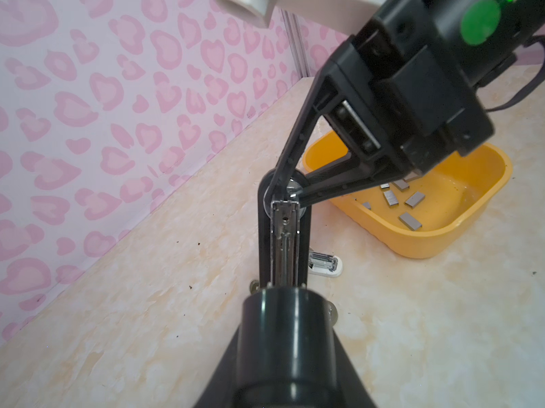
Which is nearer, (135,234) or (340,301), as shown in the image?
(340,301)

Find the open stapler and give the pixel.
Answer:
[285,247]

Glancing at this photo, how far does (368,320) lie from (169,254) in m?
0.362

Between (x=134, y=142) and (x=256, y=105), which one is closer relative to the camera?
(x=134, y=142)

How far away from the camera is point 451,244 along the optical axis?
0.869ft

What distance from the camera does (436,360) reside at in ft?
0.675

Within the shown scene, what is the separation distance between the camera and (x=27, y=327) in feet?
1.512

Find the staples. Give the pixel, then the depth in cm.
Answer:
(415, 200), 31.3 cm

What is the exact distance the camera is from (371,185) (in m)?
0.124

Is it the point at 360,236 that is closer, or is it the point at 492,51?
the point at 492,51

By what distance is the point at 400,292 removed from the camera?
0.254 metres

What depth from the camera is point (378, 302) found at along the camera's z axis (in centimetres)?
25.6

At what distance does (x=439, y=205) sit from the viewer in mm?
298

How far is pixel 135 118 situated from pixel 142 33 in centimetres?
16.7

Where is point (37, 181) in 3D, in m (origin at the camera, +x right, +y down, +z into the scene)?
(-0.443, -0.041, 0.454)

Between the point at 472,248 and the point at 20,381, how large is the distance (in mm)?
675

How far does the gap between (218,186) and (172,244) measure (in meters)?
0.155

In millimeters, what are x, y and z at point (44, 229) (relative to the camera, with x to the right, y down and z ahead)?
(-453, 47, 477)

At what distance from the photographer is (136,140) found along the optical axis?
54.6 cm

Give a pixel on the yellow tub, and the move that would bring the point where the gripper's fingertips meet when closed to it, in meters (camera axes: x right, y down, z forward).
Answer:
(457, 230), offset (0.191, -0.025, 0.136)
